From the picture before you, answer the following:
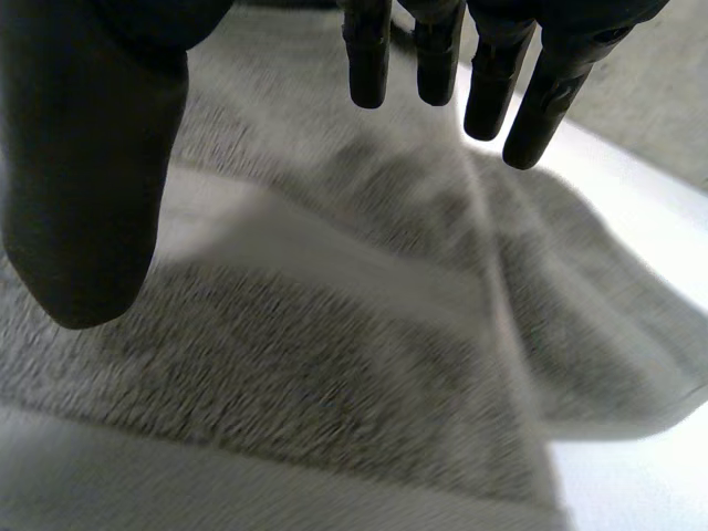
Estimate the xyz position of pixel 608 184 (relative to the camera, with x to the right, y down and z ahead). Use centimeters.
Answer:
(27.4, -8.2, 45.8)

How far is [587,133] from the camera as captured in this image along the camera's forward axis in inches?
23.49

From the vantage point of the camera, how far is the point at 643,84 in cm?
55.4

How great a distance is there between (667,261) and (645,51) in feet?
1.07

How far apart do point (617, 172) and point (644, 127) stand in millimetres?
123

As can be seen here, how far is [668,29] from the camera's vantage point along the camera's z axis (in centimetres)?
52.0

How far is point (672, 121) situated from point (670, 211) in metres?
0.17

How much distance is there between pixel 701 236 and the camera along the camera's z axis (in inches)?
17.45

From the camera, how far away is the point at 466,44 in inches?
25.73

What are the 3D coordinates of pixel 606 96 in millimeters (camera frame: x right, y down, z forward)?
(345, -222, 581)

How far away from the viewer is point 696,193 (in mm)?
552

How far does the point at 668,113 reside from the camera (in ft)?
1.81

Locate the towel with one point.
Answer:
(332, 365)

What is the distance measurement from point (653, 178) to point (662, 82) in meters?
0.12

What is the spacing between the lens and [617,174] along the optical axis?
0.50 meters
